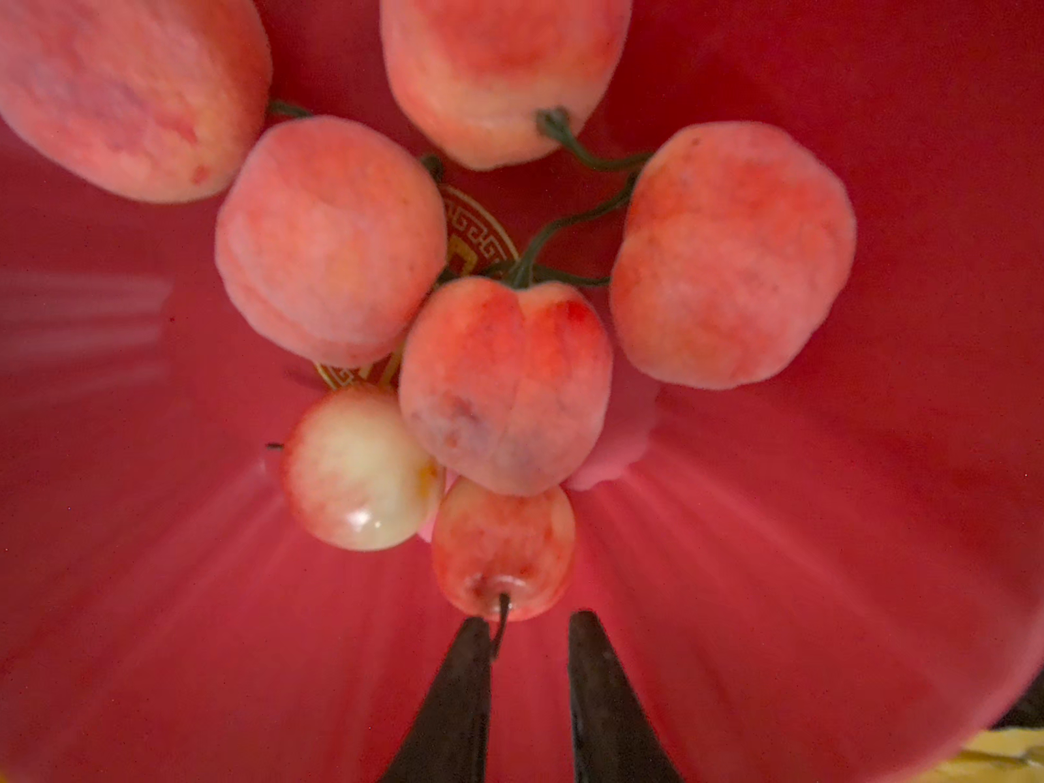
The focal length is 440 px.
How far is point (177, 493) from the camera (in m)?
0.118
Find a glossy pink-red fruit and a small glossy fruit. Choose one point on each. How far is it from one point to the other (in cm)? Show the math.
Glossy pink-red fruit: at (733, 265), depth ≈ 6.6 cm
Small glossy fruit: at (363, 482), depth ≈ 9.0 cm
Gap across the image ≈ 7.3 cm
Depth gap = 9.0 - 6.6 = 2.4 cm
Straight-line distance = √(gap across the image² + depth gap²) = √(7.3² + 2.4²) = 7.7 cm
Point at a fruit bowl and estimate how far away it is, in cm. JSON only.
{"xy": [828, 542], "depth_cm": 9.1}
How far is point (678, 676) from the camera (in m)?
0.104
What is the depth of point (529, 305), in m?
0.078
